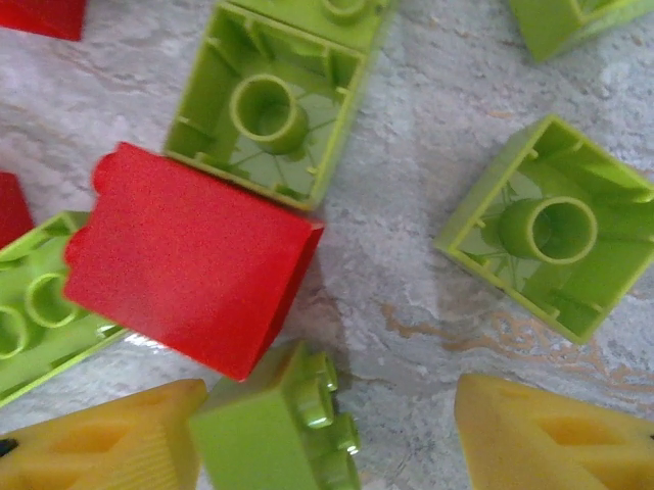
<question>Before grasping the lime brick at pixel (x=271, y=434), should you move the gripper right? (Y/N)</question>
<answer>N.</answer>
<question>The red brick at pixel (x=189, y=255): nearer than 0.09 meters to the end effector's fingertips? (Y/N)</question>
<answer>Y.</answer>
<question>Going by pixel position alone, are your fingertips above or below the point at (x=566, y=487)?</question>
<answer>Above.</answer>
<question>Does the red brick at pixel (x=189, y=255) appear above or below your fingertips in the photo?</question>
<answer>Above.</answer>
